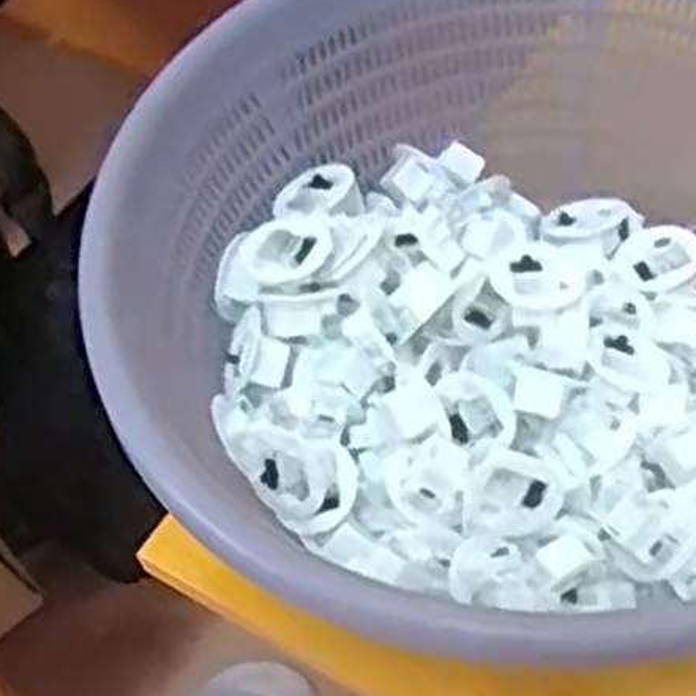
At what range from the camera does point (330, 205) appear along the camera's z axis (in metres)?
0.452

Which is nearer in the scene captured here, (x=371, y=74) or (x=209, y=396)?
(x=209, y=396)

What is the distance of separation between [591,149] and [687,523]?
0.186m

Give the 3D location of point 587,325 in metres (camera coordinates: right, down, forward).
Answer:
(0.084, -0.008, 0.421)

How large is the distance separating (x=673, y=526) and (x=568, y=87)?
201mm

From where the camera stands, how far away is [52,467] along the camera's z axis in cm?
90.7

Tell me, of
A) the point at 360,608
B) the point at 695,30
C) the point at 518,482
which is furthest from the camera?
the point at 695,30

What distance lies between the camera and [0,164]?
722 mm

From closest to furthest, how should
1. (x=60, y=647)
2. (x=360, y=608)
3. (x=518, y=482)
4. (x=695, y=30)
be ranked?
(x=360, y=608) → (x=518, y=482) → (x=695, y=30) → (x=60, y=647)

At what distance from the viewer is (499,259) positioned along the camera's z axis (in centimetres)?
43.1

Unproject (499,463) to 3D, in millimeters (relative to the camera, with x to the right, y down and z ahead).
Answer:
(51, 39, 400)

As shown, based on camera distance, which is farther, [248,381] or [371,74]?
[371,74]

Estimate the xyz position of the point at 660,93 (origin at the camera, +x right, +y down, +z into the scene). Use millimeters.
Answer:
(123, -98, 479)

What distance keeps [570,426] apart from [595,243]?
0.088 m

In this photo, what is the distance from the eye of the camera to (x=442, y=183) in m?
0.484

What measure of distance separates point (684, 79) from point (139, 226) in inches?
8.50

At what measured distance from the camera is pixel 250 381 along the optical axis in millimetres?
425

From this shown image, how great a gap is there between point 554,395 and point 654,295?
61 millimetres

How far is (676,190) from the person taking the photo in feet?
1.599

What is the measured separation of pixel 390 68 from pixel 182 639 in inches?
24.19

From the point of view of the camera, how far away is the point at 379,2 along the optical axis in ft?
1.542

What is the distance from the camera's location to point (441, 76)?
1.644 ft

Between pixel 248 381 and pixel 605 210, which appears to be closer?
pixel 248 381
